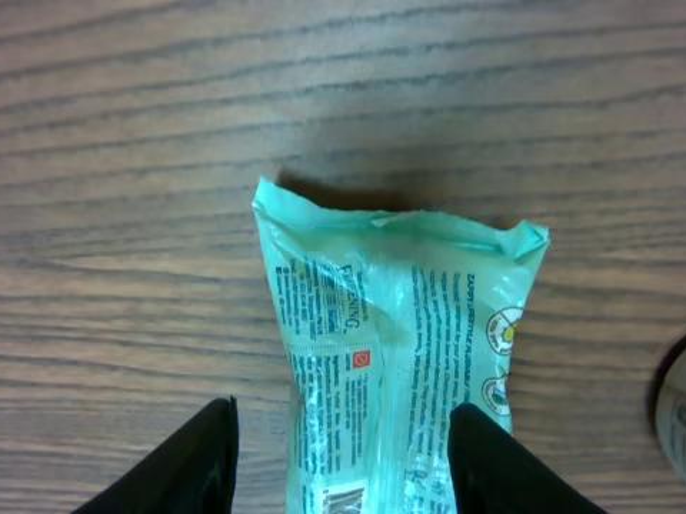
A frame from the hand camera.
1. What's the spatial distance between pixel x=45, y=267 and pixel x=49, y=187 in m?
0.027 m
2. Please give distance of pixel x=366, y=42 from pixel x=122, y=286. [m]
0.110 m
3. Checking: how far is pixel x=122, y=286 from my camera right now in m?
0.155 m
